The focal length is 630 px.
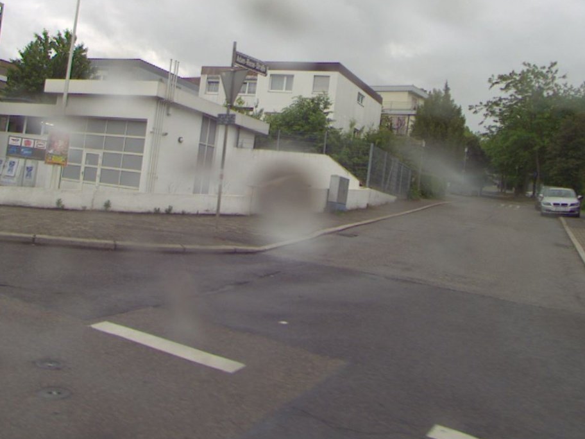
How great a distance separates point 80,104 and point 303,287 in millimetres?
18049

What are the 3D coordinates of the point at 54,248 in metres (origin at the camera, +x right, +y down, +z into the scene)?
(-3.55, 0.42, 9.16)

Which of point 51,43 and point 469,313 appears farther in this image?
point 51,43

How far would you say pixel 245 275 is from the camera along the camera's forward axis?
8.98 meters

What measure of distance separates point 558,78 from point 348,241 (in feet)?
178

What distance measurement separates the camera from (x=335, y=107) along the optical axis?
4399 centimetres

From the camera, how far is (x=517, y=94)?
59.0m

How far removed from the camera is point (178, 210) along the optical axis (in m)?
15.6

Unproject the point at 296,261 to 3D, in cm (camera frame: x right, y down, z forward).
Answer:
(5, 68, 1097)

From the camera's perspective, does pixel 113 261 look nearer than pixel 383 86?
Yes

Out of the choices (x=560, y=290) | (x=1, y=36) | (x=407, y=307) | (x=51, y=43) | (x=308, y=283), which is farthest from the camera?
(x=51, y=43)

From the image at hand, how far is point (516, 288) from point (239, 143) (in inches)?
728

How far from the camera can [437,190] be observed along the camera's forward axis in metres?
39.5

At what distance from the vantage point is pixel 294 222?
1643cm

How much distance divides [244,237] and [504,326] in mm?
6100

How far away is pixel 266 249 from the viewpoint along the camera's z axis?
38.2 ft

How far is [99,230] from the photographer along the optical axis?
10951 mm

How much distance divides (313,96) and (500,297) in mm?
35863

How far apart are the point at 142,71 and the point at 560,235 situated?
3862 cm

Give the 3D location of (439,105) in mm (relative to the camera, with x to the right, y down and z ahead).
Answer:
(9784, -7411, 43404)

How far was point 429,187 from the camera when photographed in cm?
3848

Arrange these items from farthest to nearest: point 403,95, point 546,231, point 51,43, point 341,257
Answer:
point 403,95
point 51,43
point 546,231
point 341,257

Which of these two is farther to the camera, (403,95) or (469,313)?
(403,95)
